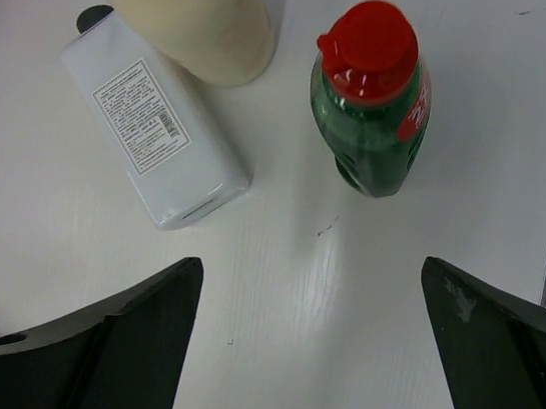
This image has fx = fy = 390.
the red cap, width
3.0 cm
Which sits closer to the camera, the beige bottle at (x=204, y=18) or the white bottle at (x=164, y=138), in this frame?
the beige bottle
